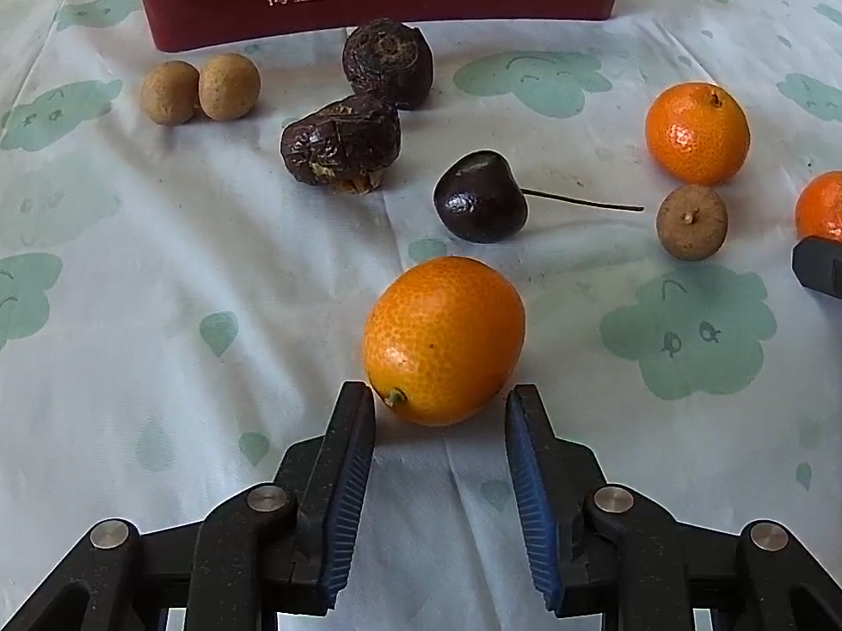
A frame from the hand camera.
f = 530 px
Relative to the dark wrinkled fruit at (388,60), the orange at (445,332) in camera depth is closer.
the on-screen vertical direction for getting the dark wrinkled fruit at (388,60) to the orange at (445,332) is down
